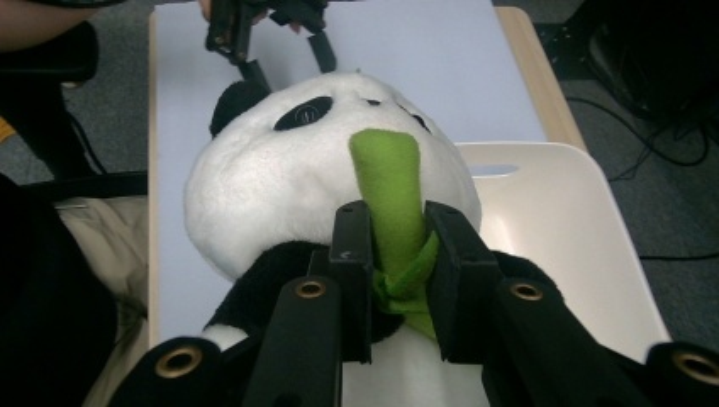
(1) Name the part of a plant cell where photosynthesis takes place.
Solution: The chloroplast
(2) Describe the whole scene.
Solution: A plush panda with a green fabric stalk lies on a white-topped table, partly over a white plastic bin. Black gripper jaws reach in from the bottom around the stalk, and another black gripper is near the panda's head at the top. Around the table are a grey carpeted floor, dark cables and part of a person.
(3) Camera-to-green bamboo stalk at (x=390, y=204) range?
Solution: 0.10m
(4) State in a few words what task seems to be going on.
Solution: Handling a plush panda with grippers
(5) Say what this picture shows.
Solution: A black gripper reaches toward the green felt piece on a plush panda that lies on a table beside a white bin.
